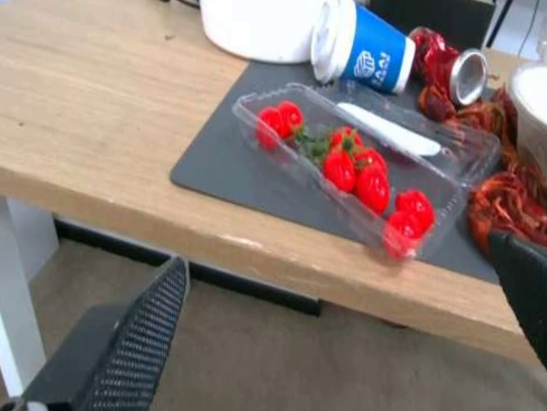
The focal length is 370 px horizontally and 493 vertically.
(1) Estimate depth: the spot at 52,341.
Options: 44.3cm | 67.5cm | 156.6cm | 102.8cm
Solution: 102.8cm
(2) From the camera's point of view, is the spot at 375,148 or the spot at 322,32 farther away?
Options: the spot at 322,32 | the spot at 375,148
Solution: the spot at 322,32
(3) Which is nearer in depth, the spot at 375,32 or the spot at 469,268?
Options: the spot at 375,32 | the spot at 469,268
Solution: the spot at 469,268
(4) How far back from the lens is the spot at 173,84?
Options: 67.4cm | 42.0cm
Solution: 42.0cm
